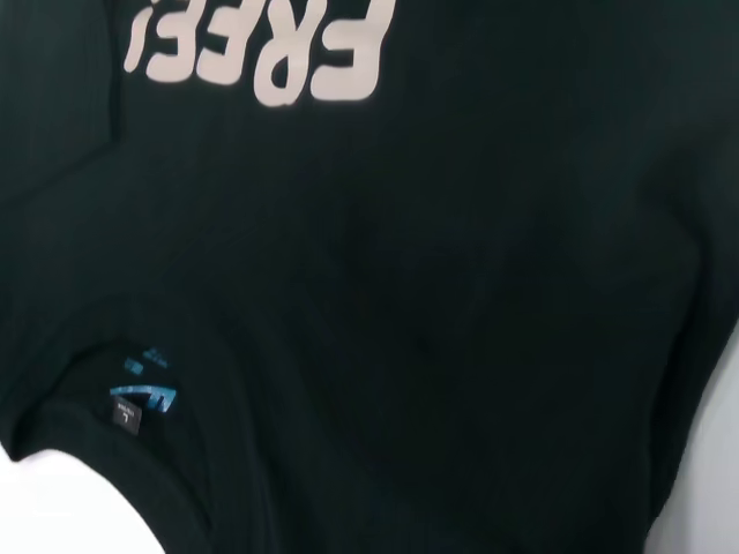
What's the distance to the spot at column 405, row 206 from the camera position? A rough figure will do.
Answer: 25cm.
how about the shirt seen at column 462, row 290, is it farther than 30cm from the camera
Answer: No.
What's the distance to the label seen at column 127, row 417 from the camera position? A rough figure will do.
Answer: 32cm.
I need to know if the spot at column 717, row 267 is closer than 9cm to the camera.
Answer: No.
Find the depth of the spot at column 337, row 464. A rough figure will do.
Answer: 25cm.
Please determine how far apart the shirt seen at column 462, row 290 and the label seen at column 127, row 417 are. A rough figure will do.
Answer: 17cm.
